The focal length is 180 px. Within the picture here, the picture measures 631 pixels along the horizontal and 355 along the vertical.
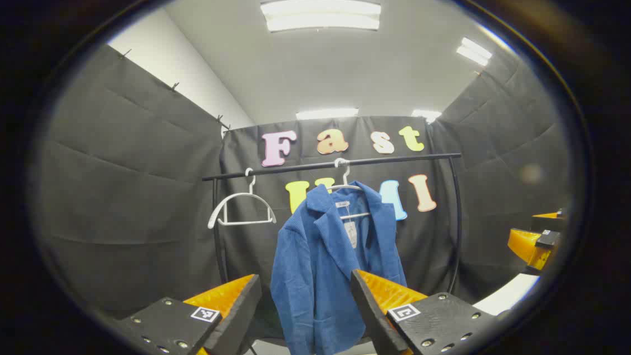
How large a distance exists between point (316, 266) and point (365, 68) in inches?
107.00

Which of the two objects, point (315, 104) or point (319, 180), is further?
point (315, 104)

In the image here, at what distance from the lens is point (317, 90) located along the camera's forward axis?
267.4 centimetres

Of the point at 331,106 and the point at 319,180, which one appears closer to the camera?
the point at 319,180

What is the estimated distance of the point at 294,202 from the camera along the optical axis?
1.18 meters

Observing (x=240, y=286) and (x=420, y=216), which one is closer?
(x=240, y=286)

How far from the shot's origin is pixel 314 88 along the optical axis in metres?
2.61

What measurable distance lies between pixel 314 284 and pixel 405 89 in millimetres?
3045

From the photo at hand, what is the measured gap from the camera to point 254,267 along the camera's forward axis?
0.95 meters

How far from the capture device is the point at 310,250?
40.8 centimetres

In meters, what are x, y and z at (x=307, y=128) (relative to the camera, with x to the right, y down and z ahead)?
(-0.063, -0.476, 1.460)

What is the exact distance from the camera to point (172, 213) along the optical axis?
0.73m

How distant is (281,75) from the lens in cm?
225.5

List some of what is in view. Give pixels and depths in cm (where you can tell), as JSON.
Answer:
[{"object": "blue jacket", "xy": [323, 269], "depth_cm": 39.6}, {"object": "black clothes rail", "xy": [315, 167], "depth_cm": 57.8}, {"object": "empty white hanger", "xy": [241, 208]}]

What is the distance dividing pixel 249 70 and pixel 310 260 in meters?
2.83

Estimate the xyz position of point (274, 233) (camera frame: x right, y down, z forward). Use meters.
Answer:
(-0.257, 0.409, 1.059)

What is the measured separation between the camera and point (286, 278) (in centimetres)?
36.2

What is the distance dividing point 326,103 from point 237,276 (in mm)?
3131
